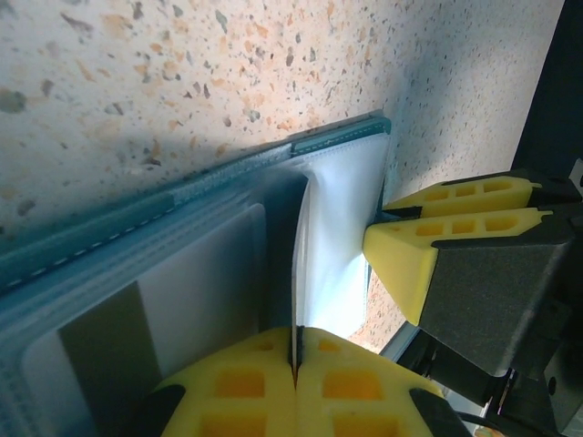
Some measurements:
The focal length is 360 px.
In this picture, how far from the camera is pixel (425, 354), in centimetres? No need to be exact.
~35 cm.
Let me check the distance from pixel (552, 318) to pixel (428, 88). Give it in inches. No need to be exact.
~4 in.
